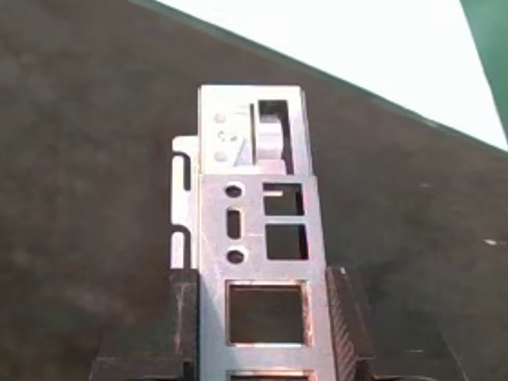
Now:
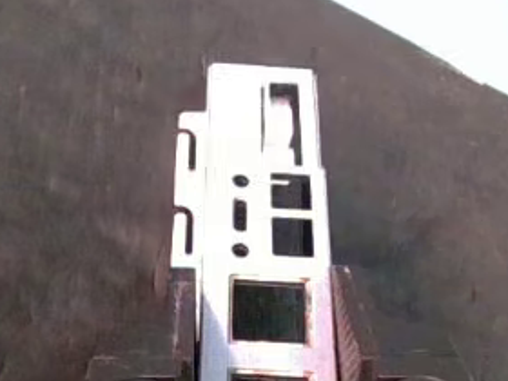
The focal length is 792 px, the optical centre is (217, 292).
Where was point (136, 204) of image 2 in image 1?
[102, 270]
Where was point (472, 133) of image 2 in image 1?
[425, 174]
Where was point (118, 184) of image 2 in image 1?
[81, 255]
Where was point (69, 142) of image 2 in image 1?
[33, 218]
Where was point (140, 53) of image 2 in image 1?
[98, 126]
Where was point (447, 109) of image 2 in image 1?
[399, 153]
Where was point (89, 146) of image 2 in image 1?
[52, 220]
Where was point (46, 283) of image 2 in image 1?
[15, 357]
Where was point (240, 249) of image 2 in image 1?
moved
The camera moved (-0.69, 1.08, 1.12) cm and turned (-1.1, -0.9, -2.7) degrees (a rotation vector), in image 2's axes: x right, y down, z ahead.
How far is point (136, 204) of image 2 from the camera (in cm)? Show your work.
In image 1: (102, 270)
Lens distortion: small
Corrected for the turn = (102, 270) rotated by (1.1, 0.9, 2.7) degrees = (116, 250)
Shift in y = 250 - 204 = 46 px
Pixels from centre = 250 - 292 = -42 px
Depth = (focal length * move down - pixels from centre * move ahead) / shift = (792 * 1.08 - (-42) * 1.12) / 46 = (855.36 - (-47.04)) / 46 = 902.4 / 46 = 19.6 cm
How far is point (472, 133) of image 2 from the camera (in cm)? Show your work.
In image 1: (425, 174)
Lens distortion: small
Corrected for the turn = (425, 174) rotated by (1.1, 0.9, 2.7) degrees = (445, 168)
Shift in y = 168 - 133 = 35 px
Pixels from centre = 168 - 292 = -124 px
Depth = (focal length * move down - pixels from centre * move ahead) / shift = (792 * 1.08 - (-124) * 1.12) / 35 = (855.36 - (-138.88)) / 35 = 994.24 / 35 = 28.4 cm
